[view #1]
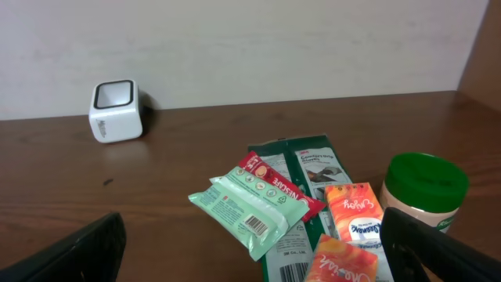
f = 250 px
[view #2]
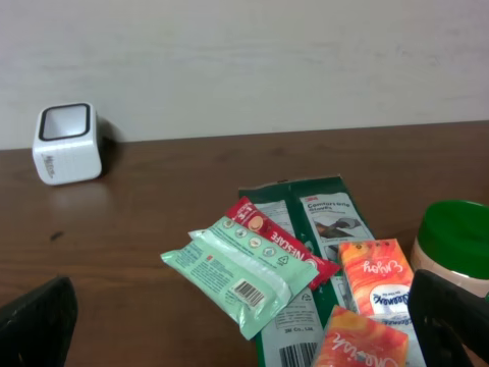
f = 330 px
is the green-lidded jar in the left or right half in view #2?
Right.
